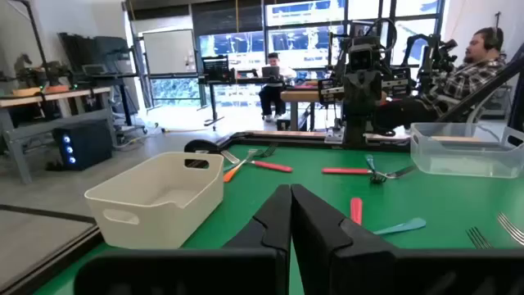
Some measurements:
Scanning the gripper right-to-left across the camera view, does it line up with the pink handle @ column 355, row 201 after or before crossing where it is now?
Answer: before
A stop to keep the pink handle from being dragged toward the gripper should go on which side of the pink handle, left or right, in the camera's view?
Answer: left
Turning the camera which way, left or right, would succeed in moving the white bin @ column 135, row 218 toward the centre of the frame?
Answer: left
